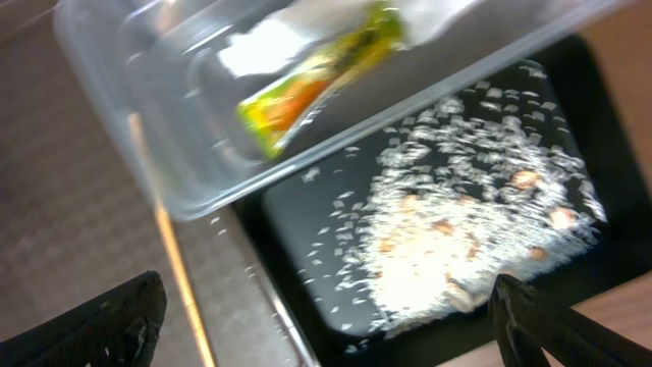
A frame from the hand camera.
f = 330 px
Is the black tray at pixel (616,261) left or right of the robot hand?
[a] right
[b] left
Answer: [a] right
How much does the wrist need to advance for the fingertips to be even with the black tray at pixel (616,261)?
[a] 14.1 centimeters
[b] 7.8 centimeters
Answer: [a] 14.1 centimeters
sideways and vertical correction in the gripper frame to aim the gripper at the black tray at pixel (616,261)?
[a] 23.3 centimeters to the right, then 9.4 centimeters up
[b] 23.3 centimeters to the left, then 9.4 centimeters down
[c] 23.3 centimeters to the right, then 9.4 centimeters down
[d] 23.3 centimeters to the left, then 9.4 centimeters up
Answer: [c] 23.3 centimeters to the right, then 9.4 centimeters down
